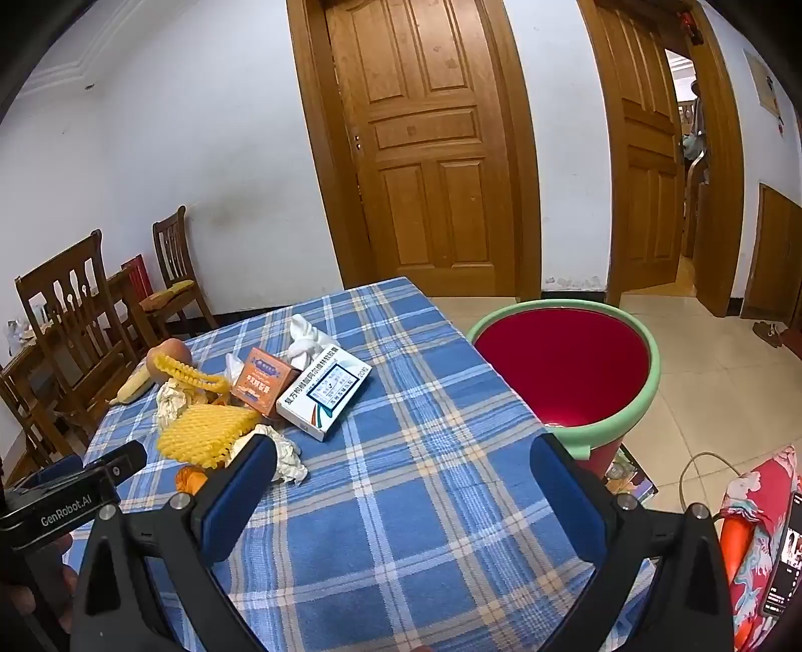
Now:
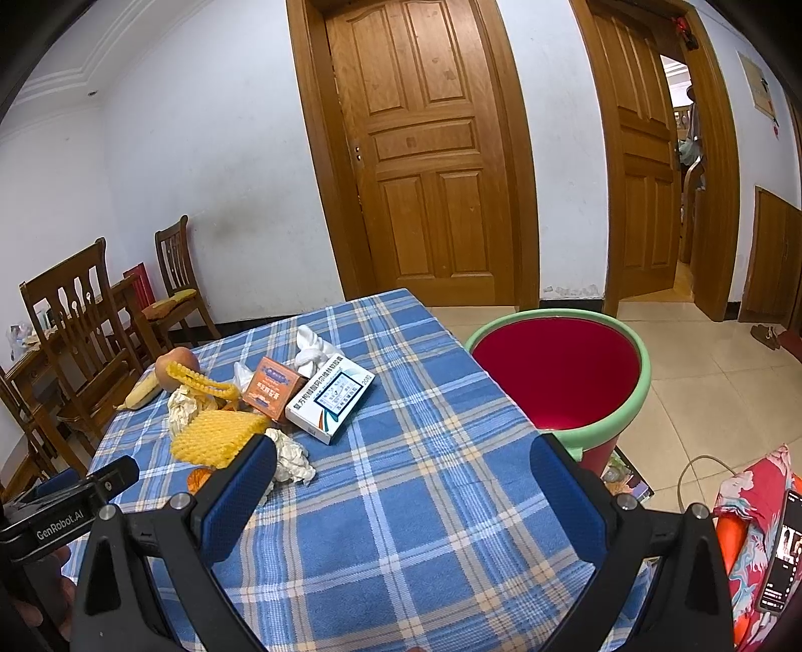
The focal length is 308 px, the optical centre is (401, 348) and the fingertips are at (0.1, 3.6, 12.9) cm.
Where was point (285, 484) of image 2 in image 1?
[276, 483]
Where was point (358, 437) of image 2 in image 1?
[353, 433]
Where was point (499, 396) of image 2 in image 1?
[504, 390]
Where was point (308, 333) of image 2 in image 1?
[302, 323]
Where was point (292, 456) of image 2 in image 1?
[283, 454]
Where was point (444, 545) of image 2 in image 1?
[445, 553]
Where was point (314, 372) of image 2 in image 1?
[307, 364]
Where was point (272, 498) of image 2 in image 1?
[262, 499]
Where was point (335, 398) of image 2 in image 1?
[329, 392]
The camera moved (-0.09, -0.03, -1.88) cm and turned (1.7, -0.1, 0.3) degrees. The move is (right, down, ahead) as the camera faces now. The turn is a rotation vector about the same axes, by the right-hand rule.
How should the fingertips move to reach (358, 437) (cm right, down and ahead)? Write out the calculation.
Match in image 1: (353, 433)
Lens distortion: small
Without the rotation = (353, 433) rotated by (-1.7, 0.1, -0.3) degrees = (354, 443)
Shift in y = 443 - 437 = 6 px, too small to triangulate
Depth by eye ≈ 26.8 cm
Right of the camera ≈ -3.9 cm
Down from the camera ≈ 7.9 cm
From the fingertips = (right, down, depth) - fingertips = (-3.9, 7.9, 26.8) - (0.1, 3.6, 12.9) = (-4.0, 4.3, 13.9) cm
Between the fingers? no
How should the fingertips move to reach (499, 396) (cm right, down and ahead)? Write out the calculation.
Match in image 1: (504, 390)
Lens distortion: small
Without the rotation = (504, 390) rotated by (-1.7, 0.1, -0.3) degrees = (505, 399)
Shift in x = 505 - 499 = 6 px, too small to triangulate
Depth by eye ≈ 28.3 cm
Right of the camera ≈ 9.4 cm
Down from the camera ≈ 4.6 cm
From the fingertips = (right, down, depth) - fingertips = (9.4, 4.6, 28.3) - (0.1, 3.6, 12.9) = (9.3, 1.0, 15.4) cm
Between the fingers? no
